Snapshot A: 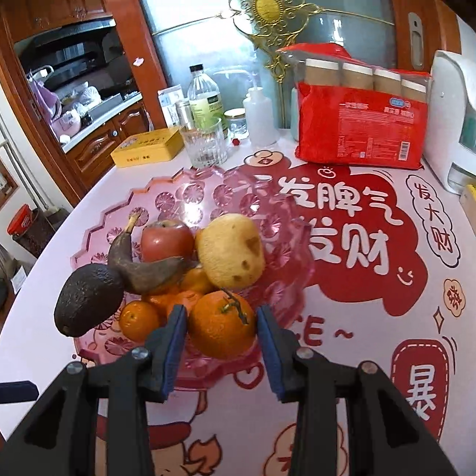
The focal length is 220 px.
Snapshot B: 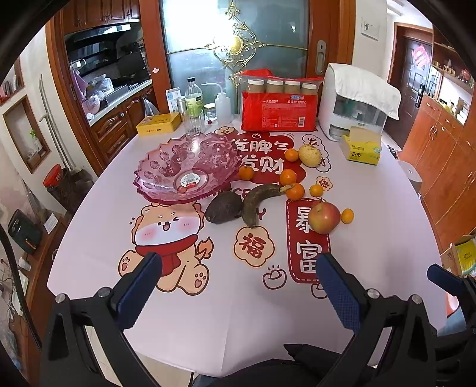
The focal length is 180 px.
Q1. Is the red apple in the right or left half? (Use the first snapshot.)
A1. Left.

